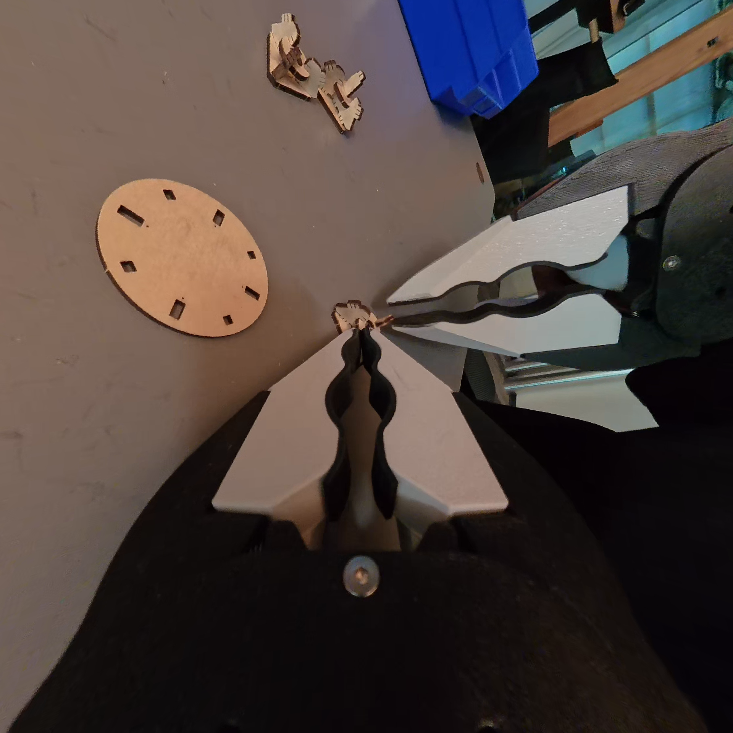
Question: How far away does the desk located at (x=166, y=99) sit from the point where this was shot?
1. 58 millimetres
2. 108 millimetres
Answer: 2. 108 millimetres

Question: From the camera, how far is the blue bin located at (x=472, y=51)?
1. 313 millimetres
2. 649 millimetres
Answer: 1. 313 millimetres

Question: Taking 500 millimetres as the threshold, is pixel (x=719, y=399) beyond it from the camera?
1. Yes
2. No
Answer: 2. No

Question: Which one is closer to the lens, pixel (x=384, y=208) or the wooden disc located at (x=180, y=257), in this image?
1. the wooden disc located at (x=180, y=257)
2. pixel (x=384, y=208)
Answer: 1. the wooden disc located at (x=180, y=257)

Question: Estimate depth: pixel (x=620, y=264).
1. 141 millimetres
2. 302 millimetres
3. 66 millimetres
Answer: 1. 141 millimetres

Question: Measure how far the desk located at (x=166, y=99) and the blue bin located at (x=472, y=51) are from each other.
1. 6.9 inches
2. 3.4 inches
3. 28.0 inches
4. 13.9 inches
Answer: 4. 13.9 inches

